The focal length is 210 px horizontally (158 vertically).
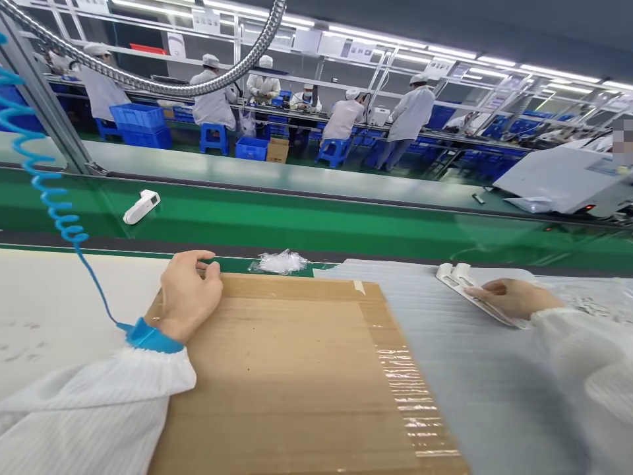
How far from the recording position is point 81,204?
52.6 centimetres

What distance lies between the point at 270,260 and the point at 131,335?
21.7 cm

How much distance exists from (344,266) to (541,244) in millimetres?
1312

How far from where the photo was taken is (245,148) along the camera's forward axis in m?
2.644

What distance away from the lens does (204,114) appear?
7.986 ft

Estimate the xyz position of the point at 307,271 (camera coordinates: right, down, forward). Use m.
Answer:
(-0.019, 0.084, 0.387)

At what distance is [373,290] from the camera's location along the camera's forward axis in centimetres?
39.2

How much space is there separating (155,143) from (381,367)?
3.655 meters

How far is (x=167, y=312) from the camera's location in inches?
7.90

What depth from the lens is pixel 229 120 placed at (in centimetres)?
255.2

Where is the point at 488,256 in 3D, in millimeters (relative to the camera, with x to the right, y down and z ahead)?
(1006, 151, 1455)

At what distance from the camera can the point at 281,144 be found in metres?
2.527

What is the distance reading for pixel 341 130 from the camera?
2957 millimetres

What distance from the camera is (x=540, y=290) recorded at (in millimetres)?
394

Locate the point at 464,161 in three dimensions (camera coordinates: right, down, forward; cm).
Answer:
(348.1, -245.0, 571.8)
